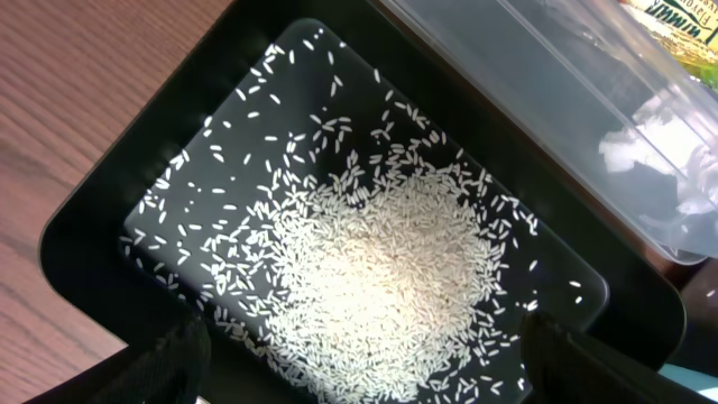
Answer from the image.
Operator: What's the depth to the spot at pixel [482, 53]?
Robot: 197mm.
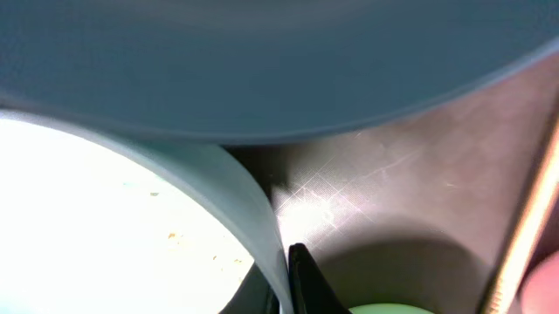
Operator: What's the depth to the spot at pixel [37, 215]?
Robot: 99mm.
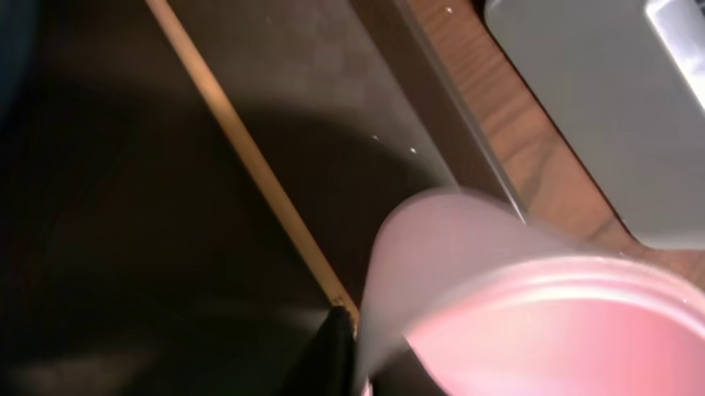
Operator: What's the depth to the spot at pixel [542, 132]?
Robot: 185mm.
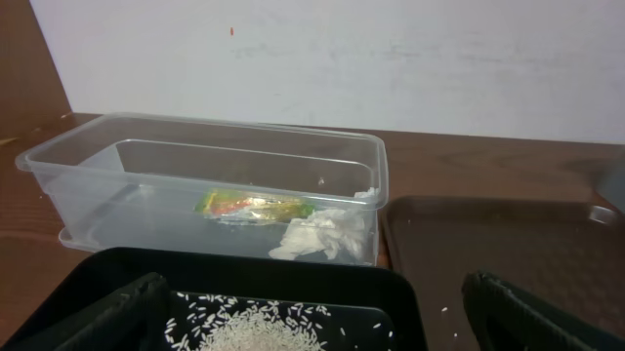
Operator: What's the depth to the spot at pixel [33, 88]?
Robot: 568mm.
